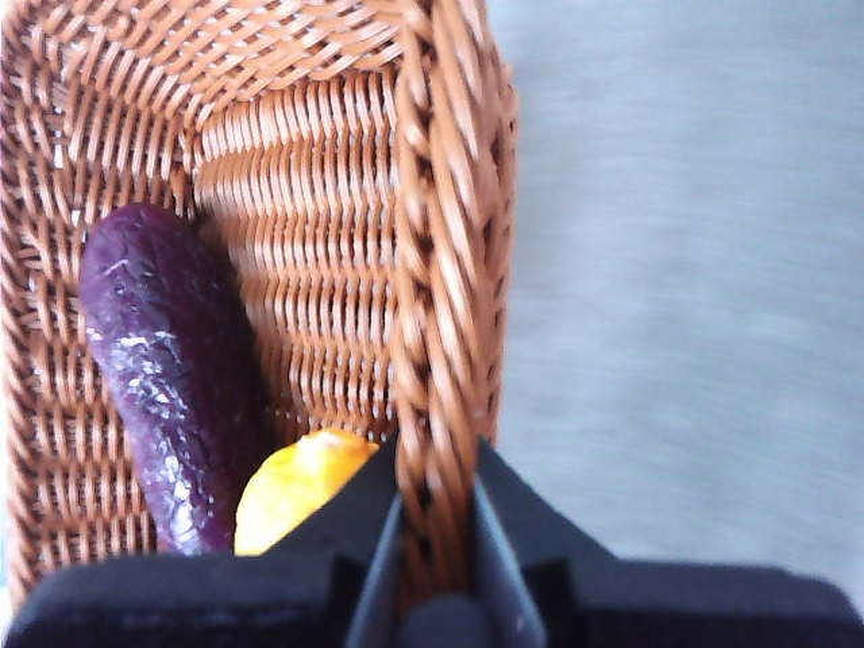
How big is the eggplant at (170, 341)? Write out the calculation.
True size ≈ 10.7 cm
Edge pixels: (124, 207), (233, 521)
Size in the image = √((233 - 124)² + (521 - 207)²) = 332 px
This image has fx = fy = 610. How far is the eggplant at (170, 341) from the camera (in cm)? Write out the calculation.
Depth = focal length × true size / size in the image = 610 × 10.7 / 332 = 19.7 cm
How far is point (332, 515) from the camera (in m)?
0.090
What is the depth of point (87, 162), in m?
0.224
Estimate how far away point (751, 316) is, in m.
0.251
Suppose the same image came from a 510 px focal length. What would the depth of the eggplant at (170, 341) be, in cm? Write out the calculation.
Depth = focal length × true size / size in the image = 510 × 10.7 / 332 = 16.4 cm
